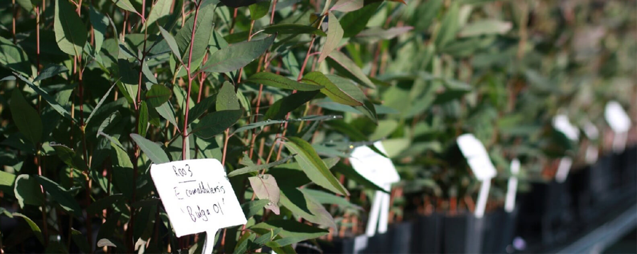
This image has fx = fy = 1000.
**Question:** Can you measure the white tag in background @ (379, 178) to the spot at pixel (393, 62)?
**Answer:** 26.0 cm

**Question:** How far does the camera sit from the white tag in background @ (379, 178)?
**Answer:** That's 127.6 cm.

**Question:** Figure out whether the spot at pixel (225, 202) or the spot at pixel (393, 62) is nearer the camera.
**Answer:** I'd say the spot at pixel (225, 202).

**Question:** How far into the scene is the elongated leaf @ (281, 82), counting from the camera?
**Answer:** 97.3 cm from the camera.

**Question:** How far is the green leaf @ (290, 229) from where the picture was taken?
**Answer:** Somewhere near 105.8 cm.

**Question:** Distance of the spot at pixel (203, 185) from camera < 50 cm?
**Answer:** No

**Question:** How far is the spot at pixel (172, 185) from me, looking through this camera?
**Answer:** Looks like 90.3 cm.

**Question:** what's the real distance the elongated leaf @ (281, 82) to the green leaf @ (290, 229)
**Answer:** They're about 17.5 cm apart.

